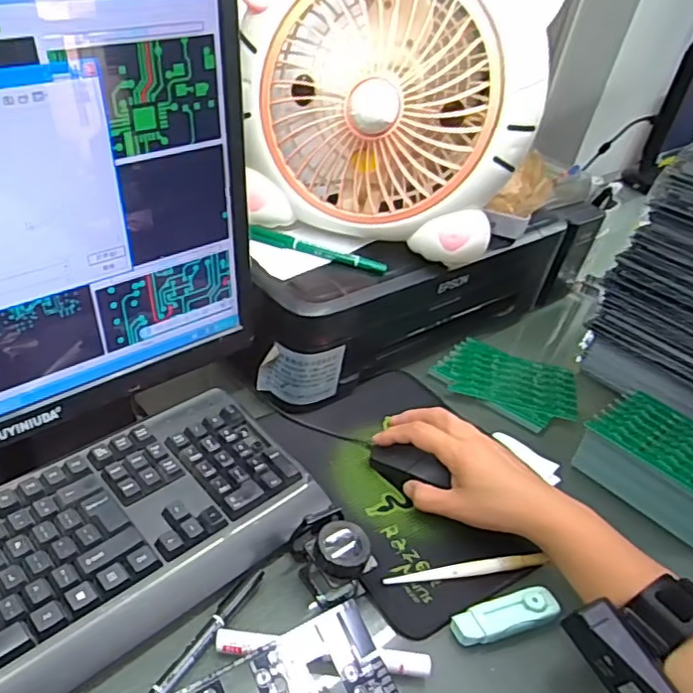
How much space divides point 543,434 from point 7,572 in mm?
488

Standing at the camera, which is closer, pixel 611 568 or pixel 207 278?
pixel 611 568

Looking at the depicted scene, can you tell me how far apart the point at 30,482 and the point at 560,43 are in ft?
5.538

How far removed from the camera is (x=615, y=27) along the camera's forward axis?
1.616 metres

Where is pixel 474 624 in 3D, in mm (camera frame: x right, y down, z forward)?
(89, 197, 419)

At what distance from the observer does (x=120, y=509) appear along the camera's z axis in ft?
1.378

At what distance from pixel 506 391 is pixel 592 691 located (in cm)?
30.9

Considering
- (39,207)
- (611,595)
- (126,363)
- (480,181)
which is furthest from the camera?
(480,181)

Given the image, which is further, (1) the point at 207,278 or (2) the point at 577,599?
(1) the point at 207,278

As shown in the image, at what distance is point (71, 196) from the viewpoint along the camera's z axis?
1.291ft

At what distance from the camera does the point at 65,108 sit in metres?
0.372

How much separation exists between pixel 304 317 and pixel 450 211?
161mm

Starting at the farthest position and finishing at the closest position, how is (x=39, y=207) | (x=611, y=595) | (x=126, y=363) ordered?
1. (x=126, y=363)
2. (x=611, y=595)
3. (x=39, y=207)

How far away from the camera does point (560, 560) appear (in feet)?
1.455

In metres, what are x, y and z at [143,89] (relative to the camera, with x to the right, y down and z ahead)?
(-0.136, -0.168, 0.405)

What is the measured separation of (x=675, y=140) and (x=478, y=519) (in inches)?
30.54

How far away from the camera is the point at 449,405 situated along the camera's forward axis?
63.2 cm

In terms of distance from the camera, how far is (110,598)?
1.220 feet

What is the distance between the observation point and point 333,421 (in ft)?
1.969

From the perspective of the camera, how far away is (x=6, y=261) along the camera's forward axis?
377 mm

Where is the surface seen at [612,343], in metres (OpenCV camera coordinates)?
(0.268, 0.001, 0.676)

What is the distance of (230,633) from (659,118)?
1.024 meters

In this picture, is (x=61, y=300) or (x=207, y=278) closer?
(x=61, y=300)
